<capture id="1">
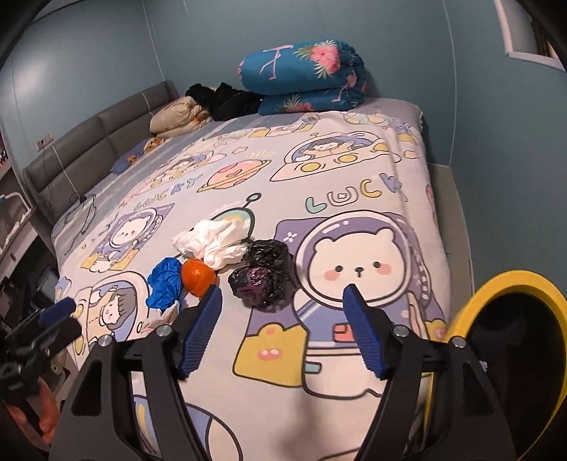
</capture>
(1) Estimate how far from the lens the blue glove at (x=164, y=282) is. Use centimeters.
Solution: about 28.3cm
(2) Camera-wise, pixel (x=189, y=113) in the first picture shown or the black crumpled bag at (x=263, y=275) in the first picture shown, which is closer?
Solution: the black crumpled bag at (x=263, y=275) in the first picture shown
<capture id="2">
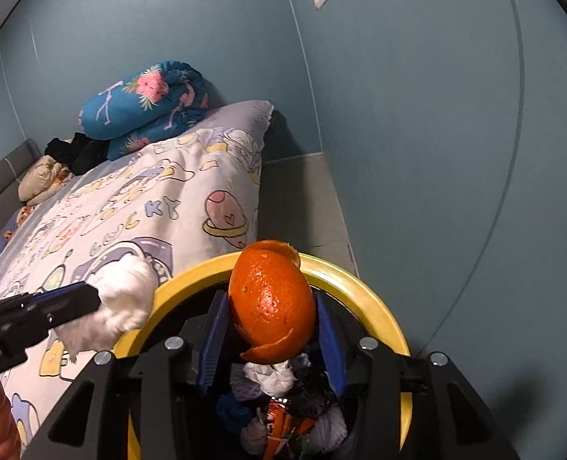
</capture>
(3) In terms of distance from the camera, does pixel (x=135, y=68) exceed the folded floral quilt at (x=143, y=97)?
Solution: yes
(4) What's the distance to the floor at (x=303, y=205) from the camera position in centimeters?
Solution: about 123.5cm
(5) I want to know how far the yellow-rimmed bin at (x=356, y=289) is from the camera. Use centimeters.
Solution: about 20.0cm
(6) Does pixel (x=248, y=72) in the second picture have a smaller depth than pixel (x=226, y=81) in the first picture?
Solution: yes
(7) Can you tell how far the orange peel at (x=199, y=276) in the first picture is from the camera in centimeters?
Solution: about 27.8cm
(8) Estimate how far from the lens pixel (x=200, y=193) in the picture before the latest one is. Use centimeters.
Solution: about 53.0cm
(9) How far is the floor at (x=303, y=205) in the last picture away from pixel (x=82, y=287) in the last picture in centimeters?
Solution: about 115.9cm
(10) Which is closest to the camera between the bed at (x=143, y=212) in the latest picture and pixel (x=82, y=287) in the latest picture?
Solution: pixel (x=82, y=287) in the latest picture
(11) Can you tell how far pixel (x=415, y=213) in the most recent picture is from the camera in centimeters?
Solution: about 29.3cm
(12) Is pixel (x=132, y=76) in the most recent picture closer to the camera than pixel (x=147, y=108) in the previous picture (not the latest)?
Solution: yes
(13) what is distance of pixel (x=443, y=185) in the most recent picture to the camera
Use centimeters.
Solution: about 20.7cm
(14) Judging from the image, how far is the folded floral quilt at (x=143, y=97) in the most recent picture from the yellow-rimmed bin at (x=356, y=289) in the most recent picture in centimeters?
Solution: about 119.1cm
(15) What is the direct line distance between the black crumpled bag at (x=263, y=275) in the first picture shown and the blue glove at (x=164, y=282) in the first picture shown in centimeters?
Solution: about 16.5cm
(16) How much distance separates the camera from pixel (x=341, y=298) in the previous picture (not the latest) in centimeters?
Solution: about 22.8cm
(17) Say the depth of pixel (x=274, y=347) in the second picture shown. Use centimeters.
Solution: about 9.6cm
